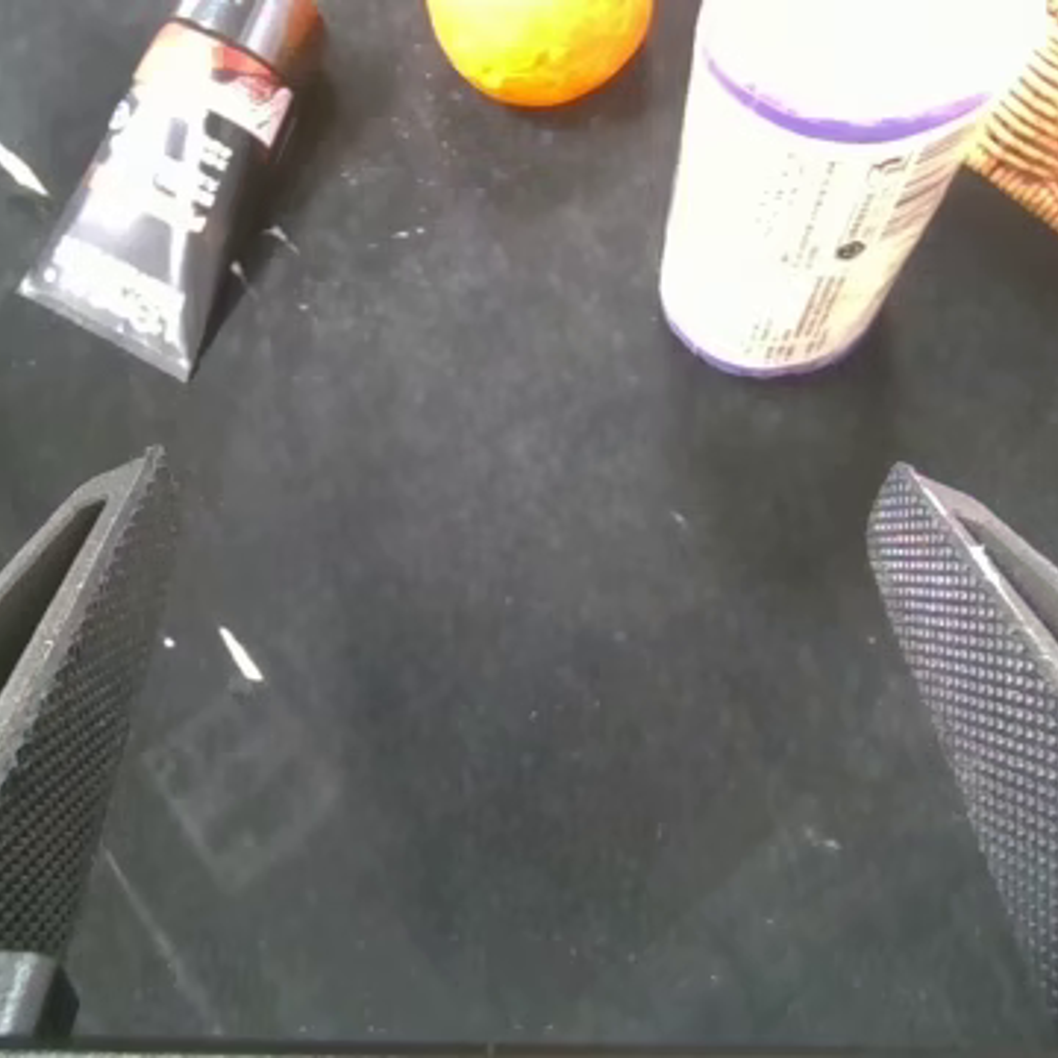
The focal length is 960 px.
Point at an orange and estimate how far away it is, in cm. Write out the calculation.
Location: (533, 48)
Edges: (448, 52), (633, 52)
Span in pixels = 633 - 448 = 185 px
Actual span ≈ 5.9 cm
Depth = focal length × actual span / span in pixels = 960 × 5.9 / 185 = 30.6 cm
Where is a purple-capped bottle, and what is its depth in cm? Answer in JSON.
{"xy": [841, 89], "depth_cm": 18.0}
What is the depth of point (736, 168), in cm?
20.9
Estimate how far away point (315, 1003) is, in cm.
25.6
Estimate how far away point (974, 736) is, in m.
0.103
